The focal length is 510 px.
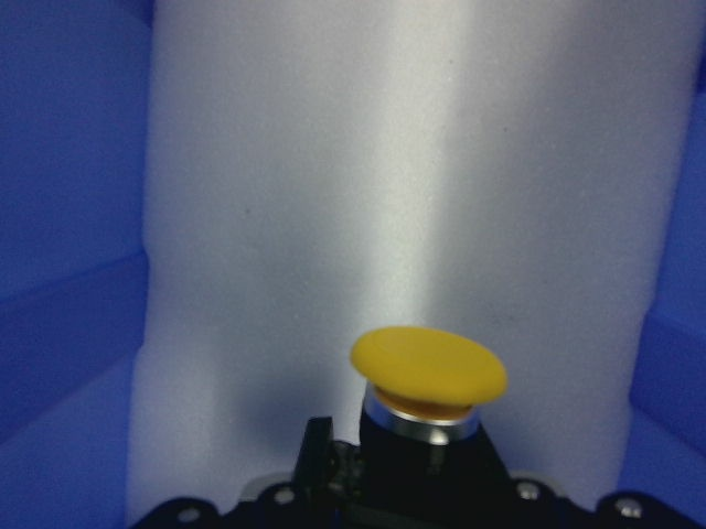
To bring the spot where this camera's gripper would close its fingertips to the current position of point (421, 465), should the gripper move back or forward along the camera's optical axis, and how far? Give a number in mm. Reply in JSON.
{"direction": "back", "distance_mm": 34}

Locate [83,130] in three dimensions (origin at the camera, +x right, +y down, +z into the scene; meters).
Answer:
(-0.075, -0.037, 0.141)

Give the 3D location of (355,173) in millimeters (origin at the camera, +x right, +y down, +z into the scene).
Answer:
(0, -32, 179)

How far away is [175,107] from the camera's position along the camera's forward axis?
177 millimetres

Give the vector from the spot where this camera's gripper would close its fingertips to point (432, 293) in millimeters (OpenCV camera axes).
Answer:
(16, -47, 24)

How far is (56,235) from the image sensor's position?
0.136m

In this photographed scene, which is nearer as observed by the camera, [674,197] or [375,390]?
[375,390]

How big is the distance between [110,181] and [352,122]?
0.080 metres

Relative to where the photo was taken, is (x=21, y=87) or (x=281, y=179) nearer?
(x=21, y=87)

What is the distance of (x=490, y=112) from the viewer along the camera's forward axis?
17.6cm

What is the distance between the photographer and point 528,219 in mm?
180

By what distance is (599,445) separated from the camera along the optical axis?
0.629 feet

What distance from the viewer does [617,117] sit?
17.6 centimetres

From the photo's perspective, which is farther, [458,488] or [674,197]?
[674,197]

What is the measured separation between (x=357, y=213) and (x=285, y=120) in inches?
1.60

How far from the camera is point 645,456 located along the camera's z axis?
178 millimetres

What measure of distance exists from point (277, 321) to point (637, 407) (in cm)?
13.4

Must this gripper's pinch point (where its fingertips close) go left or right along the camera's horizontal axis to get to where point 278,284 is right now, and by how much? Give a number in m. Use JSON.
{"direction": "left", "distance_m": 0.040}

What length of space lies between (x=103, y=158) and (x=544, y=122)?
0.143 metres

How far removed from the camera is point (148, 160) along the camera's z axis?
0.180m

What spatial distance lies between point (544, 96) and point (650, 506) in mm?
129

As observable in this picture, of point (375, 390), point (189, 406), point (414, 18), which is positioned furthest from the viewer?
point (189, 406)

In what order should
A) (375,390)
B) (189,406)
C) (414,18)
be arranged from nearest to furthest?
(375,390) → (414,18) → (189,406)

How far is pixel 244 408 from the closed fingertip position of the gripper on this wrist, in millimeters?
63

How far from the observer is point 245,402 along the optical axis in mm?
193

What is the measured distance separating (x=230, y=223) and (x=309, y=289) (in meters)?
0.037

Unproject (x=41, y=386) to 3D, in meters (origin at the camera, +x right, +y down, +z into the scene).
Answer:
(-0.083, 0.032, 0.136)
